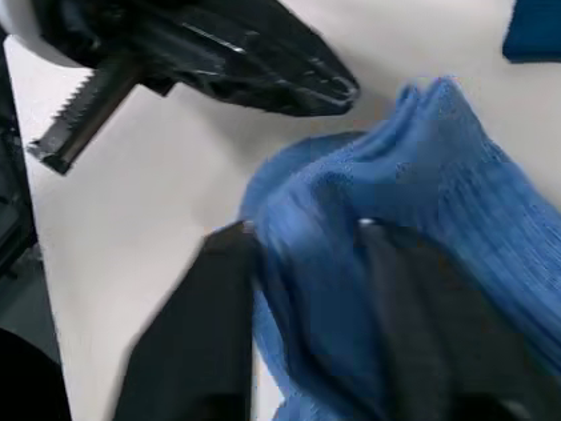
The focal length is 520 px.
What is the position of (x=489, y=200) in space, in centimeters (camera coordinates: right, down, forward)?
(4.6, -0.2, 11.5)

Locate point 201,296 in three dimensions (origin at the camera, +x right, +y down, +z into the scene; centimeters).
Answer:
(-1.1, 1.2, 7.6)

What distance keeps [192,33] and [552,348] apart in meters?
0.114

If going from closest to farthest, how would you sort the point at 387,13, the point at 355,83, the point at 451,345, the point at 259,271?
1. the point at 451,345
2. the point at 259,271
3. the point at 355,83
4. the point at 387,13

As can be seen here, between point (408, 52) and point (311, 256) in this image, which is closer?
point (311, 256)

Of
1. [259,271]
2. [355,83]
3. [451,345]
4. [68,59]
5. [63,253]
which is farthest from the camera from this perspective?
[63,253]

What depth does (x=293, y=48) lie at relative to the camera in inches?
5.18

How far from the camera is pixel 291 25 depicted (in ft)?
0.441

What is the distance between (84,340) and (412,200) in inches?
6.88

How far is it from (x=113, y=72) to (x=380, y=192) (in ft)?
0.359

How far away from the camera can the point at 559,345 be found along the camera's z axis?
0.102 m

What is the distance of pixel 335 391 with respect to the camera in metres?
0.091

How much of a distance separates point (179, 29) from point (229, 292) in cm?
9.3

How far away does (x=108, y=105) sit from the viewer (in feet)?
0.558

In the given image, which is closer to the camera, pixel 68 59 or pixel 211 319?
pixel 211 319

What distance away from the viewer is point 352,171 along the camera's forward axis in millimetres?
101

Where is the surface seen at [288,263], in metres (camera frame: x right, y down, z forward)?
(0.001, 0.009, 0.092)

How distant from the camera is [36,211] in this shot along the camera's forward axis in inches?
12.28

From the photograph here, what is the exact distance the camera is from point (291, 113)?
0.144m

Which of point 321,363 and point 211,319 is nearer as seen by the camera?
point 211,319

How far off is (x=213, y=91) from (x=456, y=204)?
0.253ft

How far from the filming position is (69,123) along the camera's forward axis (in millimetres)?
165

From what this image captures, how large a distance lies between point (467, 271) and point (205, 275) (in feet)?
0.129
